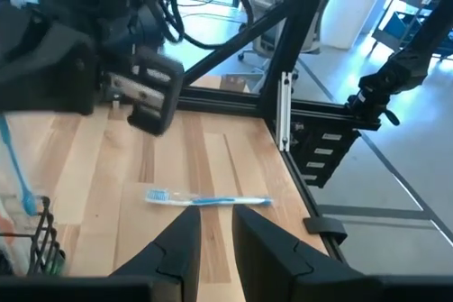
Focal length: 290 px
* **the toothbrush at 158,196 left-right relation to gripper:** left
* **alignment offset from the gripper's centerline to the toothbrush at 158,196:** left by 2.2 inches and down by 4.9 inches
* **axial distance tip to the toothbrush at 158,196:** 10.7 inches
